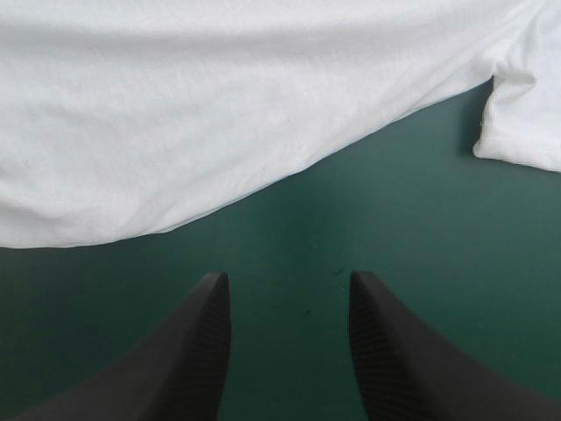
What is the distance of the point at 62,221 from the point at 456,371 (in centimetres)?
23.9

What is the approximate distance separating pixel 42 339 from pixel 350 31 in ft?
0.85

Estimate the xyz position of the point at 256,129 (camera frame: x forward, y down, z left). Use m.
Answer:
(0.251, -0.035, 0.013)

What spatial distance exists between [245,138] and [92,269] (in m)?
0.12

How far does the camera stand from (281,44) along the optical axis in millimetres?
241

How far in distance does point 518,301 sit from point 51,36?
308 mm

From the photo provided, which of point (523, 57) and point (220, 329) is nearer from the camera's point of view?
point (220, 329)

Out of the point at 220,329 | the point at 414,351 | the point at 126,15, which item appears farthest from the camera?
the point at 126,15

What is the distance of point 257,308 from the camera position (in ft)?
0.87

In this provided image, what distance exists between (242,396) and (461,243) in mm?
162

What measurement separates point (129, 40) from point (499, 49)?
0.667ft

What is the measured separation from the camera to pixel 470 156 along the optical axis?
0.833ft

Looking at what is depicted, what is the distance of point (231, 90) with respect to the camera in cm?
24.7

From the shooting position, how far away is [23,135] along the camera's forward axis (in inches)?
9.92

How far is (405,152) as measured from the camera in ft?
0.83

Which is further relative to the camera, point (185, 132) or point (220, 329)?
point (185, 132)

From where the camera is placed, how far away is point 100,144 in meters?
0.25

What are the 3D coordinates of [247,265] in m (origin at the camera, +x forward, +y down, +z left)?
(0.262, 0.045, 0.019)

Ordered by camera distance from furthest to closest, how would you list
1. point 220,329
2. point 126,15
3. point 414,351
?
1. point 126,15
2. point 220,329
3. point 414,351

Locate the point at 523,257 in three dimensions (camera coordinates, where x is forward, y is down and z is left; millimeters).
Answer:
(259, 40, -145)

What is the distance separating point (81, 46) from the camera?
24.0 centimetres

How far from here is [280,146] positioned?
0.25m
